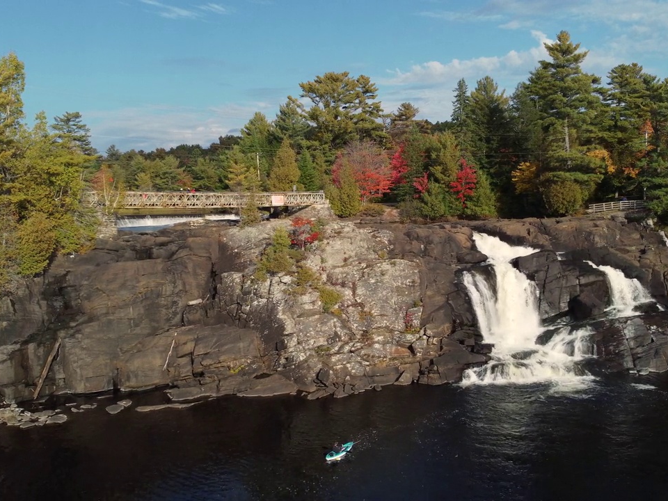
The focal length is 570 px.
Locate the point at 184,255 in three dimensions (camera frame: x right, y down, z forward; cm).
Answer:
(-1004, 30, 3861)

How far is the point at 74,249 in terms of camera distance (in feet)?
127

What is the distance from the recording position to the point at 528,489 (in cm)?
2130

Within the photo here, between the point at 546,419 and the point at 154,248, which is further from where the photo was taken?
the point at 154,248

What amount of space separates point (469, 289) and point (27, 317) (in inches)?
1112

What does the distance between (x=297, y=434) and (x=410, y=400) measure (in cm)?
664

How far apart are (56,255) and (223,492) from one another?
919 inches

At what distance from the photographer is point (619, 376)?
31694mm

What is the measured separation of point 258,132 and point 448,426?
5663cm

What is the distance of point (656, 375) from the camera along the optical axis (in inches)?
1255

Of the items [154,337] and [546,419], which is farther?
[154,337]

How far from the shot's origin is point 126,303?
117ft

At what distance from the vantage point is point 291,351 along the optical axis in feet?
111

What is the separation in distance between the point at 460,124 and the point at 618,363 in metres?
42.4

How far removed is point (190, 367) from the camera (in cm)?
3355

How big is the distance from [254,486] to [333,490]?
3278 mm

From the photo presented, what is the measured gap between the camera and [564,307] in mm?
37073

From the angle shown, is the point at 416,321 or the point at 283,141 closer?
the point at 416,321

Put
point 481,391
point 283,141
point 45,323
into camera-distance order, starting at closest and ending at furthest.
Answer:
1. point 481,391
2. point 45,323
3. point 283,141

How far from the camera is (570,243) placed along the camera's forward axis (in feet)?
140

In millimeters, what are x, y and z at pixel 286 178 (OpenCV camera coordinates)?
(-4874, -7400, 58539)

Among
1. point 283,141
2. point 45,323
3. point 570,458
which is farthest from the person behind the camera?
point 283,141

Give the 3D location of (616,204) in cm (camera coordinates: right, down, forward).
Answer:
(2465, -404, 4880)
